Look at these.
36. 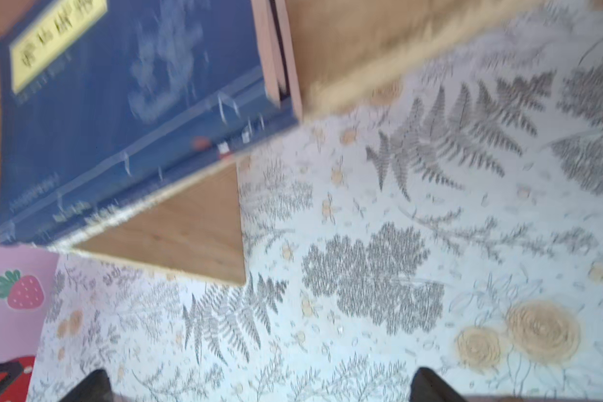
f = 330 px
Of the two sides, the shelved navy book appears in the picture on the left.
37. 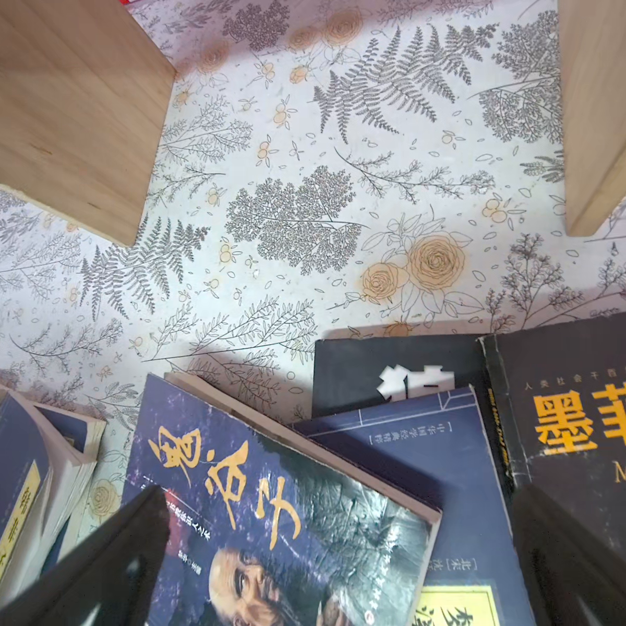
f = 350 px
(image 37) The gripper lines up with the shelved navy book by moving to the right.
